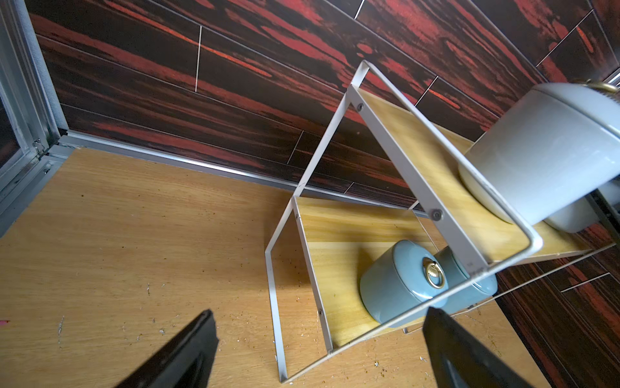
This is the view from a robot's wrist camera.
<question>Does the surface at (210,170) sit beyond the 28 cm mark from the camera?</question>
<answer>Yes.</answer>
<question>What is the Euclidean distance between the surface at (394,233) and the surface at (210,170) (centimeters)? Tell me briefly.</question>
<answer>About 43.3 cm.</answer>
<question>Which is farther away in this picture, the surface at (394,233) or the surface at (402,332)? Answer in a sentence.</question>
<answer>The surface at (402,332) is farther.</answer>
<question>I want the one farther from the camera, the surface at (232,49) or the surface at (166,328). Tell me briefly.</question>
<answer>Probably the surface at (232,49).</answer>
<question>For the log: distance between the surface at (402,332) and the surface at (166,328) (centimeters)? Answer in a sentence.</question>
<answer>It's about 44.2 cm.</answer>
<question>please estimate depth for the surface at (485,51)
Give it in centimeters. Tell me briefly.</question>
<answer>44.5 cm from the camera.</answer>
